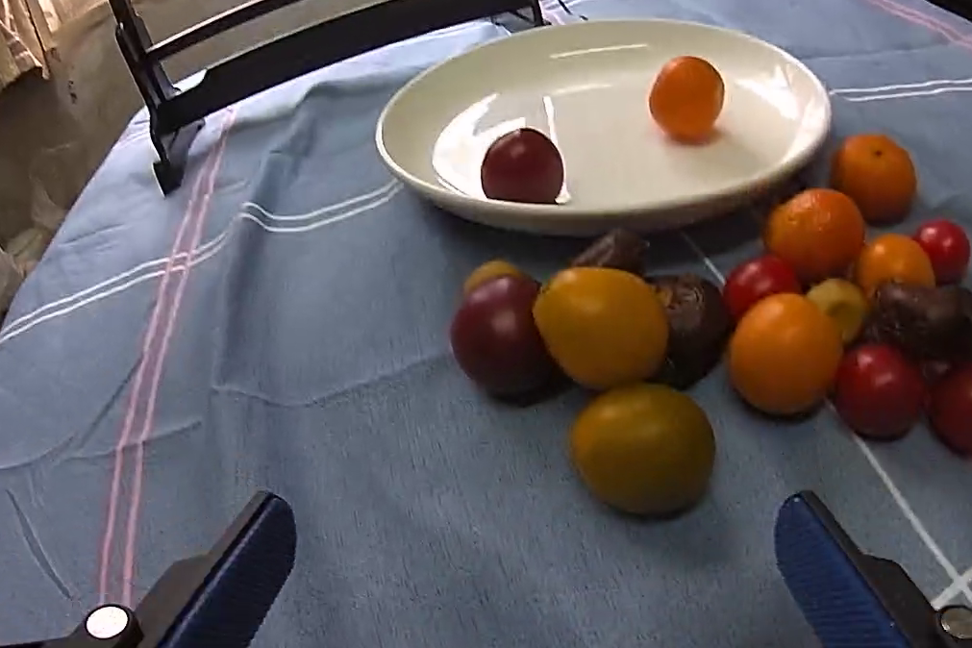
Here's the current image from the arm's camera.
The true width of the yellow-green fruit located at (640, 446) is 0.04 m.
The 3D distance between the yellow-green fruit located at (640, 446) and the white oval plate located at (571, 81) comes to 0.31 m.
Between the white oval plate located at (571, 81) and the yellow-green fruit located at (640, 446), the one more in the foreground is the yellow-green fruit.
